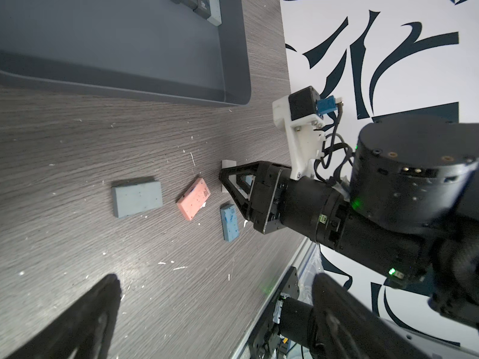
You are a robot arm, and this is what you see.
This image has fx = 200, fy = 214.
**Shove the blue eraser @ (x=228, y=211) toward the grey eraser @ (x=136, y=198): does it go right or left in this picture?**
Left

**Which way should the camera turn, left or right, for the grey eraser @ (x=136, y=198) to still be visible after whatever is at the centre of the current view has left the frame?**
Left

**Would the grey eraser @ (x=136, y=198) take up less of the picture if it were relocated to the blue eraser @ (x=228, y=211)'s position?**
Yes

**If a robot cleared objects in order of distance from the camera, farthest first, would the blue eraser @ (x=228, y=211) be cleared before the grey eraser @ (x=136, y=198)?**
Yes

